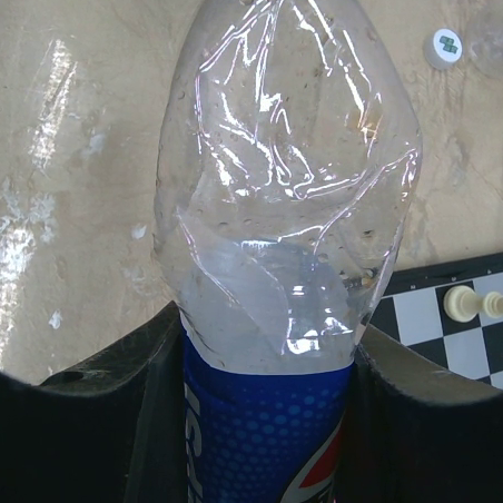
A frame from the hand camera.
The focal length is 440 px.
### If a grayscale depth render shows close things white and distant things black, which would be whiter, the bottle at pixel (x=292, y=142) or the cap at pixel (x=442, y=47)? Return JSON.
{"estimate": "the bottle"}

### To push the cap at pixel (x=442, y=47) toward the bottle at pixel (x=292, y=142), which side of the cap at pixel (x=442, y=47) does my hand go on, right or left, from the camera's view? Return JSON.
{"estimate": "right"}

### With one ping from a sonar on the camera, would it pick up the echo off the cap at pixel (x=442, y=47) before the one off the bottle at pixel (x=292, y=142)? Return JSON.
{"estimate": "no"}

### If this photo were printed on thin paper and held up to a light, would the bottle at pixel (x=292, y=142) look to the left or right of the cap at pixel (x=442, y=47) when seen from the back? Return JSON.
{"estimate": "right"}

